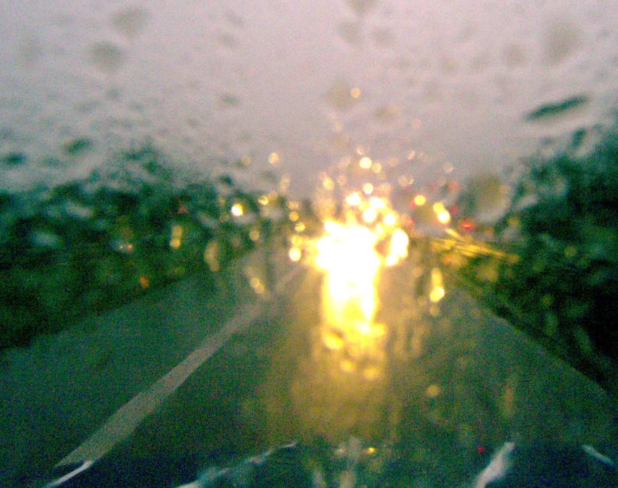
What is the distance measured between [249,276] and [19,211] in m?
29.6

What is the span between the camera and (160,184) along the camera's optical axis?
129 feet

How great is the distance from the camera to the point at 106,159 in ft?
143

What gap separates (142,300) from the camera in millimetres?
10363

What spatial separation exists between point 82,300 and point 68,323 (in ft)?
11.9

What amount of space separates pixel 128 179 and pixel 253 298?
37.7 meters

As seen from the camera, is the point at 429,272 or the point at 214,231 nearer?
the point at 429,272

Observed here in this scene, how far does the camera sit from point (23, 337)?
24.6 feet

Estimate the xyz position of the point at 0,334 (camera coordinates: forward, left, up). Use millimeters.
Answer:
(7979, 4896, -1424)

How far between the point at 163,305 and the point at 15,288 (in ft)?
23.7

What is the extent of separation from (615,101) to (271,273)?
4379cm

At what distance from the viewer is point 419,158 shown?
119 inches

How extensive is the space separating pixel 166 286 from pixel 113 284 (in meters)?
3.01

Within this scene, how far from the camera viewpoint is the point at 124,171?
41.5m

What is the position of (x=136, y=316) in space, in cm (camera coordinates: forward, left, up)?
(874, 308, -129)

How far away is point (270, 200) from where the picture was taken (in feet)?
220

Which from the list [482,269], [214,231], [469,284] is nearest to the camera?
[469,284]

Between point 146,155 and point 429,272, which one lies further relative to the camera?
point 146,155

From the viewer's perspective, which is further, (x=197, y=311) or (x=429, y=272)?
(x=429, y=272)

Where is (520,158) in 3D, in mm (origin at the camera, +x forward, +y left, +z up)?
(64163, -32225, 12859)

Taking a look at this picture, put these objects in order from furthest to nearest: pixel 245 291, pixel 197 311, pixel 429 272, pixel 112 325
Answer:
pixel 429 272
pixel 245 291
pixel 197 311
pixel 112 325

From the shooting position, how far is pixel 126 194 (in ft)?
151

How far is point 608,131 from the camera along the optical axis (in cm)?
4296
